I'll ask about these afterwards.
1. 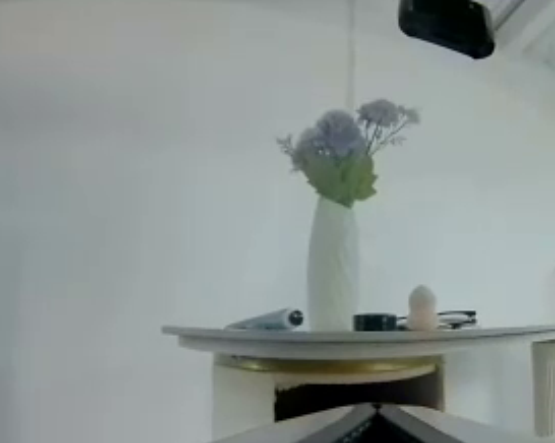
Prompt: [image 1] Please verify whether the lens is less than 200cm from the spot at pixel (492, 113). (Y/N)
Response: Y

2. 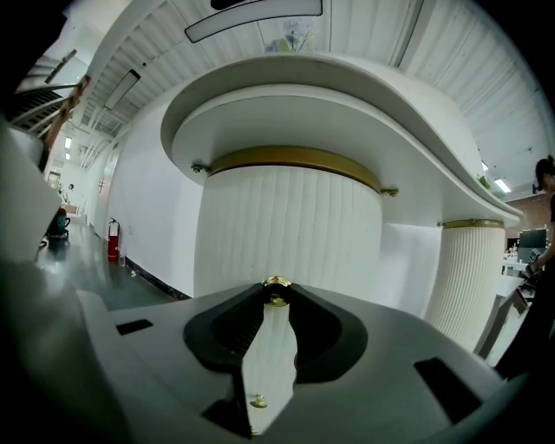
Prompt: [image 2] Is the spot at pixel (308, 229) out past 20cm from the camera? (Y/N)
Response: N

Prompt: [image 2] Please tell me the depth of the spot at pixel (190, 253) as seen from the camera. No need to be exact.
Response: Around 76cm.

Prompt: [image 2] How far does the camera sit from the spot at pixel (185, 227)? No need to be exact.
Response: Looks like 78cm.

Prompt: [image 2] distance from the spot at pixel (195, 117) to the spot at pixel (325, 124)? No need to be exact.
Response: 13cm

